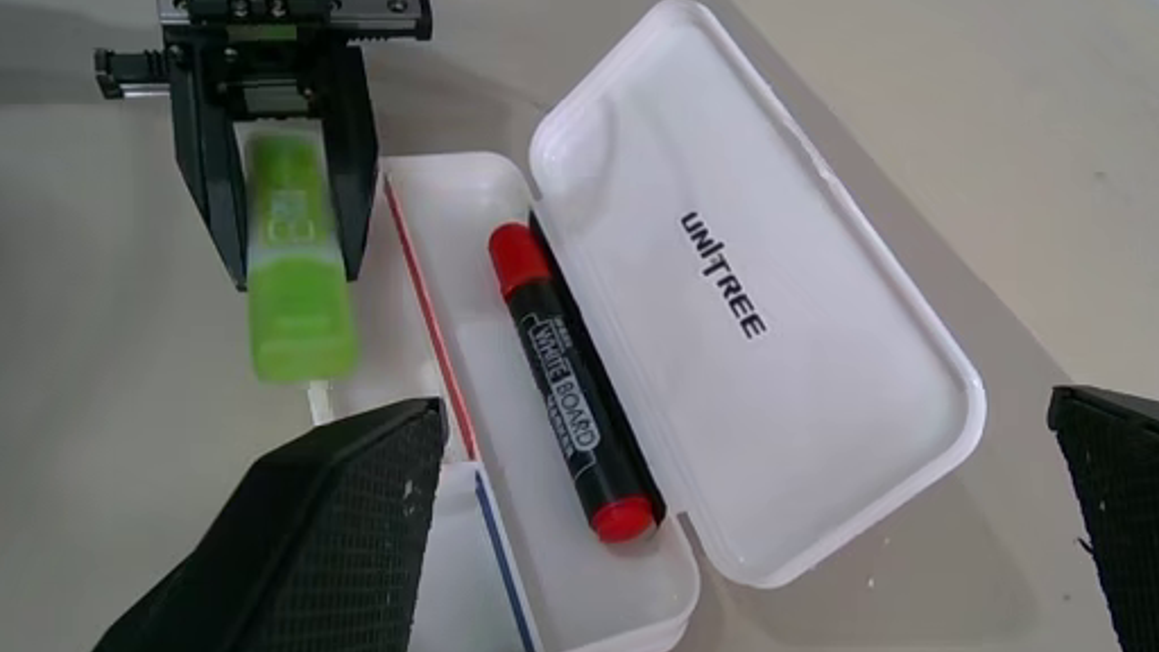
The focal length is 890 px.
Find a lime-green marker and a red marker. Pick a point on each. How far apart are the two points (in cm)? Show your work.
Lime-green marker: at (302, 329), depth ≈ 25.2 cm
Red marker: at (598, 460), depth ≈ 25.6 cm
Gap in the image plane ≈ 9.2 cm
Depth gap = 25.6 − 25.2 = 0.4 cm
Straight-line distance = √(gap in the image plane² + depth gap²) = √(9.2² + 0.4²) = 9.2 cm
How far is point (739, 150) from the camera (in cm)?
28.2
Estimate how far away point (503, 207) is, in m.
0.337
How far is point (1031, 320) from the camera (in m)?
0.362
